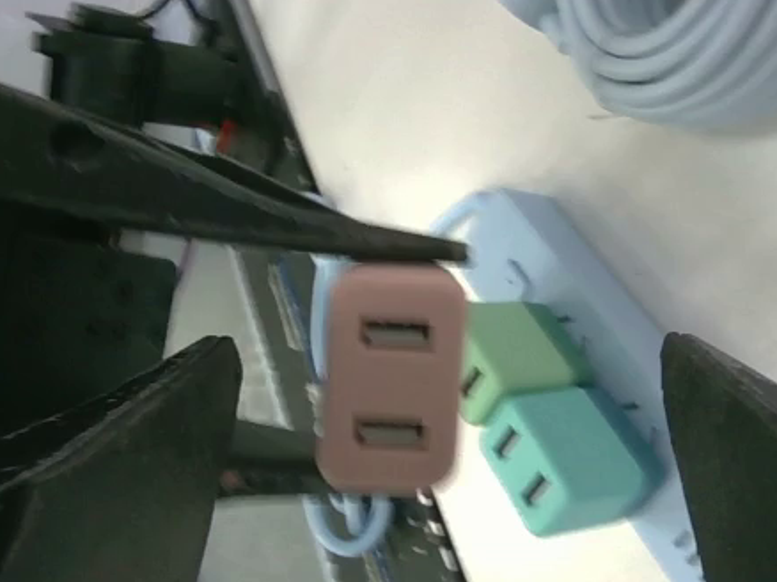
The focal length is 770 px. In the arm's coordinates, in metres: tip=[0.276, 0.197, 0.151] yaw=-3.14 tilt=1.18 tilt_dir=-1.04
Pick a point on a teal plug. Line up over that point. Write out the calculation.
Teal plug: at (568, 460)
Where the gripper would land: (445, 348)
Offset right in the image ≈ -0.041 m, after correcting for the viewing angle (in raw pixels, the point is right of the landing spot)
Offset up in the image ≈ -0.039 m
Image right, in the arm's axes = (cos(yaw), sin(yaw)) = (cos(-3.14), sin(-3.14)) = (-1.000, -0.002)
Image up, in the arm's axes = (-sin(yaw), cos(yaw)) = (0.002, -1.000)
Move = offset right × image right + offset up × image up = -0.041 × (-1.000, -0.002) + (-0.039) × (0.002, -1.000) = (0.041, 0.039) m
Goal = tip + move = (0.276, 0.197) + (0.041, 0.039) = (0.317, 0.236) m
Distance to move = √(0.041² + 0.039²) = 0.057 m
Lined up before the move (within 0.02 m)? 0.057 ≥ 0.02, so no
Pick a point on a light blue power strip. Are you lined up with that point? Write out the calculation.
Light blue power strip: at (494, 224)
Where the gripper would land: (445, 348)
Offset right in the image ≈ -0.119 m, after correcting for the viewing angle (in raw pixels, the point is right of the landing spot)
Offset up in the image ≈ 0.039 m
Image right, in the arm's axes = (cos(yaw), sin(yaw)) = (cos(-3.14), sin(-3.14)) = (-1.000, -0.002)
Image up, in the arm's axes = (-sin(yaw), cos(yaw)) = (0.002, -1.000)
Move = offset right × image right + offset up × image up = -0.119 × (-1.000, -0.002) + 0.039 × (0.002, -1.000) = (0.119, -0.039) m
Goal = tip + move = (0.276, 0.197) + (0.119, -0.039) = (0.395, 0.158) m
Distance to move = √(0.119² + (-0.039)²) = 0.125 m
Lined up (within 0.02 m)? 0.125 ≥ 0.02, so no
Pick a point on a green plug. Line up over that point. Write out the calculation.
Green plug: at (518, 348)
Where the gripper would land: (445, 348)
Offset right in the image ≈ -0.072 m, after correcting for the viewing angle (in raw pixels, the point is right of the landing spot)
Offset up in the image ≈ -0.008 m
Image right, in the arm's axes = (cos(yaw), sin(yaw)) = (cos(-3.14), sin(-3.14)) = (-1.000, -0.002)
Image up, in the arm's axes = (-sin(yaw), cos(yaw)) = (0.002, -1.000)
Move = offset right × image right + offset up × image up = -0.072 × (-1.000, -0.002) + (-0.008) × (0.002, -1.000) = (0.072, 0.008) m
Goal = tip + move = (0.276, 0.197) + (0.072, 0.008) = (0.348, 0.205) m
Distance to move = √(0.072² + 0.008²) = 0.072 m
Lined up before the move (within 0.02 m)? 0.072 ≥ 0.02, so no
